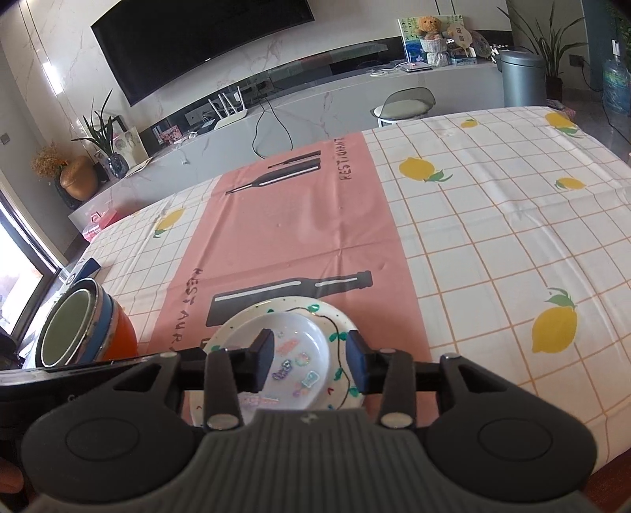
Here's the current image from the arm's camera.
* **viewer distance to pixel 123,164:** 64.7 in
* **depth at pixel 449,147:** 15.2 in
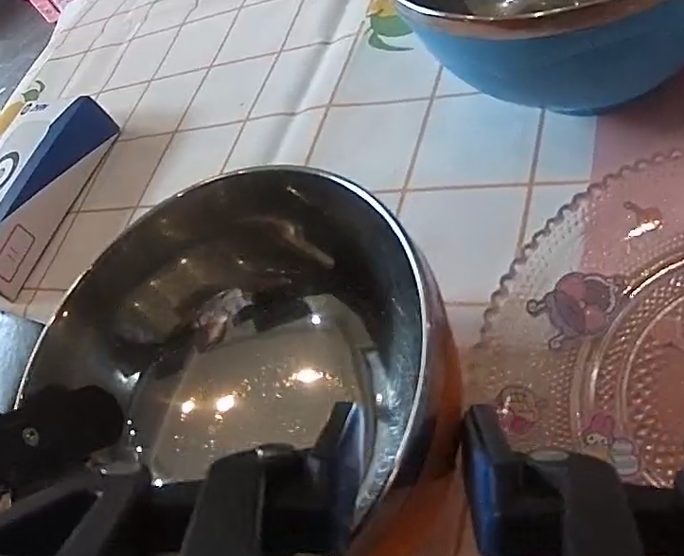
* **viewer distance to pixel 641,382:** 7.3 in
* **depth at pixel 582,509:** 3.1 in
